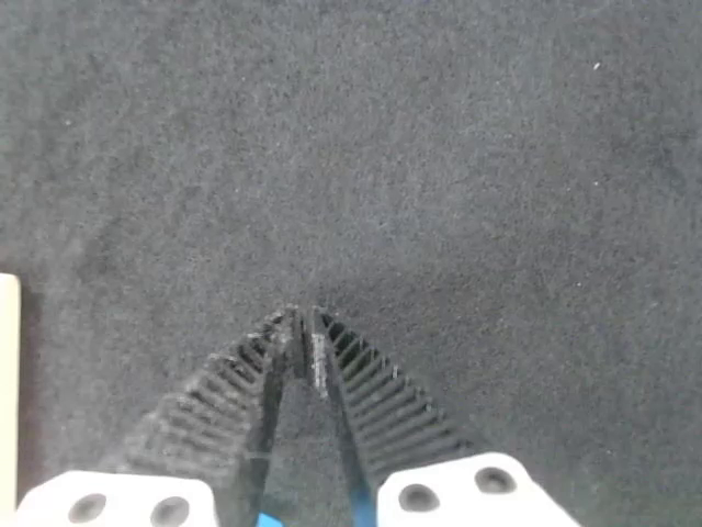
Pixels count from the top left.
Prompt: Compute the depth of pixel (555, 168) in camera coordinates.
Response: About 134mm.

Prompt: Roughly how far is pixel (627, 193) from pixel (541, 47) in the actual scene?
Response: About 46mm.

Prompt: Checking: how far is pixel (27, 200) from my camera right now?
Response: About 122mm.

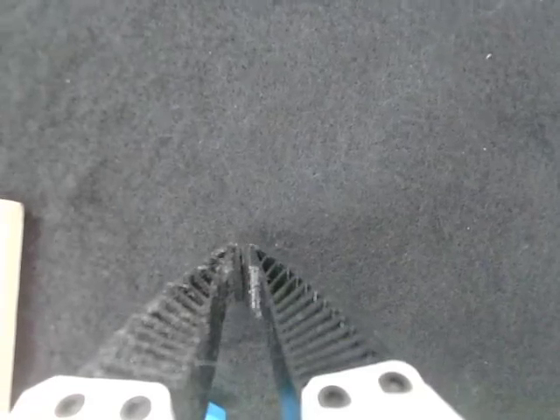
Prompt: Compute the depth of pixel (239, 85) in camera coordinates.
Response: About 126mm.

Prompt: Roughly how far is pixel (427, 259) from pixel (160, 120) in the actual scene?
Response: About 100mm.

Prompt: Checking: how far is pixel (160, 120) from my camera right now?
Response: About 125mm.

